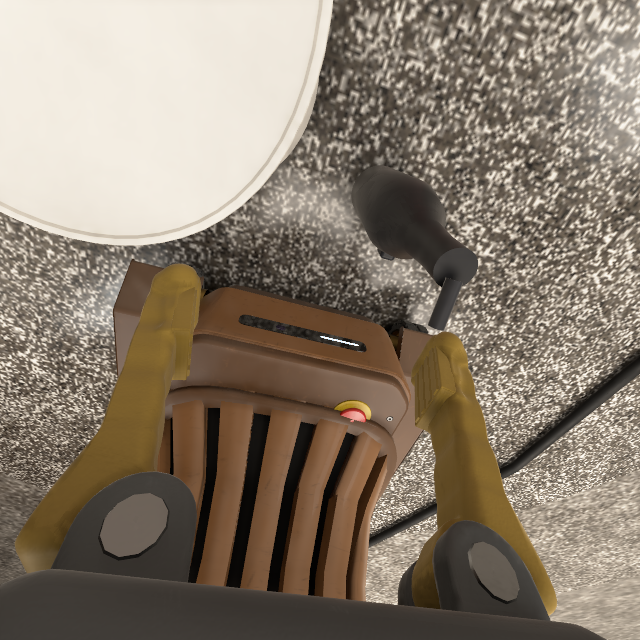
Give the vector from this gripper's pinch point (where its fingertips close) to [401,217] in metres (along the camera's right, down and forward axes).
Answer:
(0.066, -0.084, 0.102)

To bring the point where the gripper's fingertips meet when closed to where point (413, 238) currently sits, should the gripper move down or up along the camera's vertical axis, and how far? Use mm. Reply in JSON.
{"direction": "up", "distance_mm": 61}

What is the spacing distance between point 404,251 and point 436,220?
0.033 metres

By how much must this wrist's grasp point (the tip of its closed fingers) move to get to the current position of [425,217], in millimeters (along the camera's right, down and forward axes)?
(81, -79, 89)

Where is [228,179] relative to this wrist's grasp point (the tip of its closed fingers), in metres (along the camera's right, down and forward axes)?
(-0.056, -0.091, 0.054)

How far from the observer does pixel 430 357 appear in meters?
0.127

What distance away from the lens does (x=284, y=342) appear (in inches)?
13.23

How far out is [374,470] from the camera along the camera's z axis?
0.380m

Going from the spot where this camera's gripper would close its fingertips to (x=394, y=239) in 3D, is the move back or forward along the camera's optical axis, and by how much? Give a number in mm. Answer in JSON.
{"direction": "forward", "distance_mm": 110}

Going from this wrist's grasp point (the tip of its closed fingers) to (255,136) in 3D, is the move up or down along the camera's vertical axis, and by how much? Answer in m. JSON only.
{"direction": "up", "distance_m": 0.111}

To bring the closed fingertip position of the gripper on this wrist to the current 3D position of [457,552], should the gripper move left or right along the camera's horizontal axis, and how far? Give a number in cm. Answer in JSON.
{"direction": "right", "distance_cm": 2.8}

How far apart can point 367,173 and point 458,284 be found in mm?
255

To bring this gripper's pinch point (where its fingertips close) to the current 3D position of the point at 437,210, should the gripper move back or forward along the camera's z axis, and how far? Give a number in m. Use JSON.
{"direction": "forward", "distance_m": 0.104}

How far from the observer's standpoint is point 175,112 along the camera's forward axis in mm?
171

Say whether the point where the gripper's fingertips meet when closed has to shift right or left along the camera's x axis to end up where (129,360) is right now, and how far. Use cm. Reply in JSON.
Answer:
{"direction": "left", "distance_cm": 4.8}

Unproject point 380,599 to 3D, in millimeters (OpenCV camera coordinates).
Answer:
(243, 1123, 1205)

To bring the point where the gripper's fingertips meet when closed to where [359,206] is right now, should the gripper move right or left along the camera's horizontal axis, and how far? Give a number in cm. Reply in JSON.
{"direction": "right", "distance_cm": 4.6}

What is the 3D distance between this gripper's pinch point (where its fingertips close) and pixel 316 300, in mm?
369

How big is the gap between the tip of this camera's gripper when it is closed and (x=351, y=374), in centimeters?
20.8

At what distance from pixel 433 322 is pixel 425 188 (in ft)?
0.449
